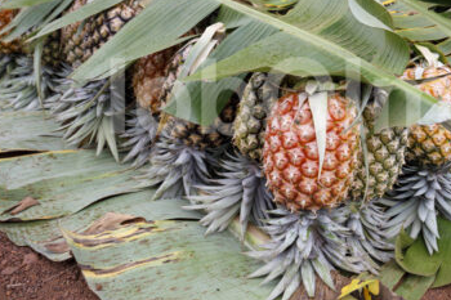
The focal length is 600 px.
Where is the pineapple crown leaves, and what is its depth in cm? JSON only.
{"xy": [304, 250], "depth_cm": 81.7}
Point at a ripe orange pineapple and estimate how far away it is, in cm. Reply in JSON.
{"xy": [303, 153], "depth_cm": 78.7}
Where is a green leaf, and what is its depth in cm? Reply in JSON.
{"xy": [329, 41], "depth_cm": 85.6}
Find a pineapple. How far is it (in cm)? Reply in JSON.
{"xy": [93, 97], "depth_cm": 112.6}
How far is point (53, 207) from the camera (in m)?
0.998
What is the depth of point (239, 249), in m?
0.909
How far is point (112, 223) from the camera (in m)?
0.933
